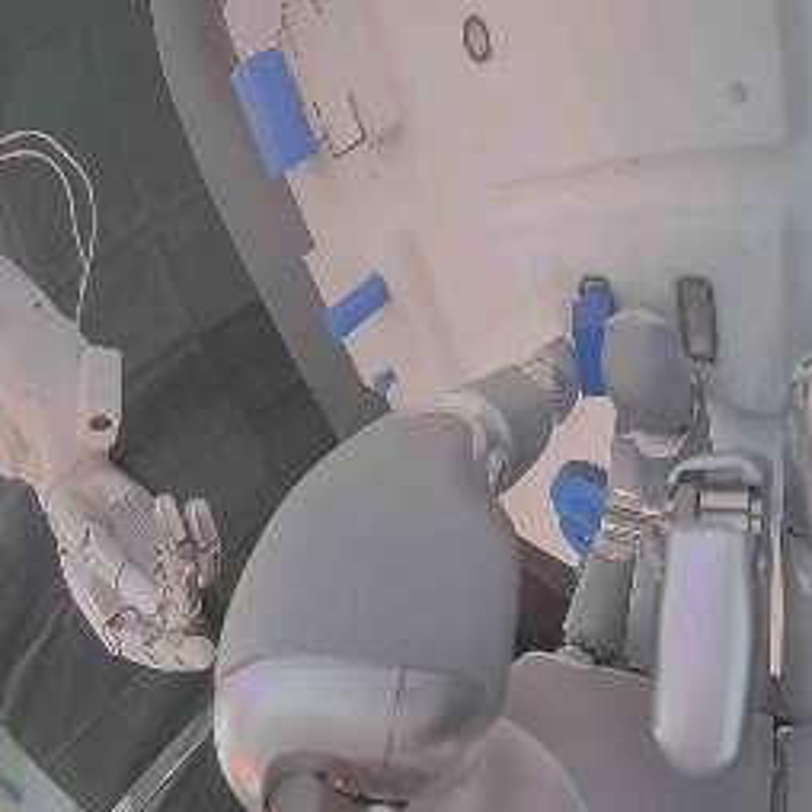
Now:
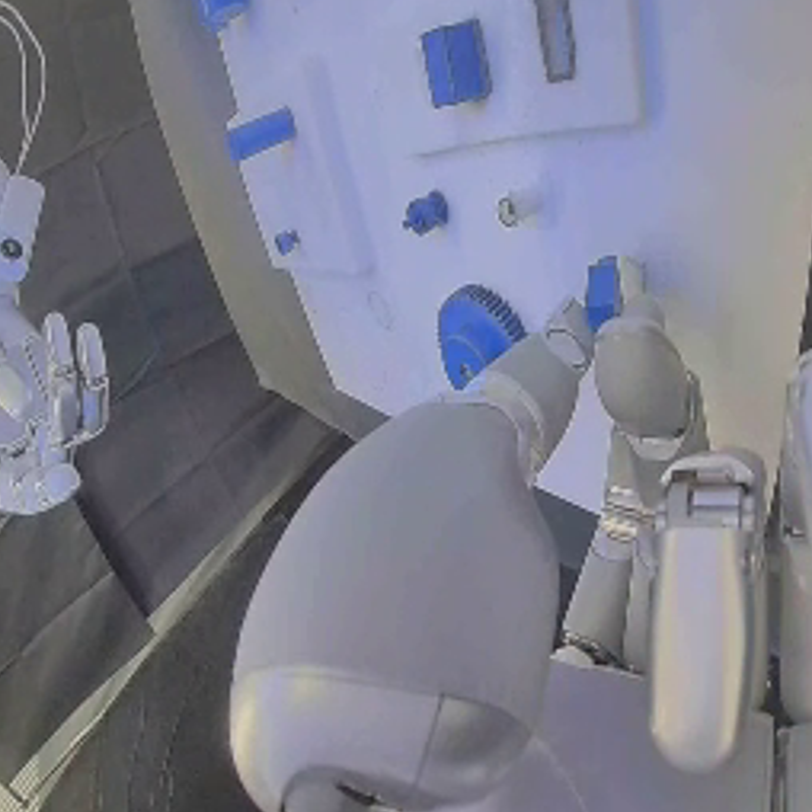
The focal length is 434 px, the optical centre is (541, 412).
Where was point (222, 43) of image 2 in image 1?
[290, 183]
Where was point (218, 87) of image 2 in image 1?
[290, 217]
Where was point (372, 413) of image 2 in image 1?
hidden
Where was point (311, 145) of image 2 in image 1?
[409, 315]
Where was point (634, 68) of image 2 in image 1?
[781, 378]
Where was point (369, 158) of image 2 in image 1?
[475, 337]
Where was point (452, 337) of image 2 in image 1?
[573, 512]
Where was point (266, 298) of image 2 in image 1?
[353, 393]
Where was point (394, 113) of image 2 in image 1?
[508, 320]
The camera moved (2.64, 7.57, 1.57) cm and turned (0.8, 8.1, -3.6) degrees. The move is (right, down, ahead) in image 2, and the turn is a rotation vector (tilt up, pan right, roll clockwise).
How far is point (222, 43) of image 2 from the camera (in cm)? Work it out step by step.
Match in image 1: (290, 183)
Lens distortion: too large to triangulate
Estimated depth ≈ 24.2 cm
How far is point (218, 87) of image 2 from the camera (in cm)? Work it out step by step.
Match in image 1: (290, 217)
Lens distortion: too large to triangulate
Estimated depth ≈ 27.9 cm
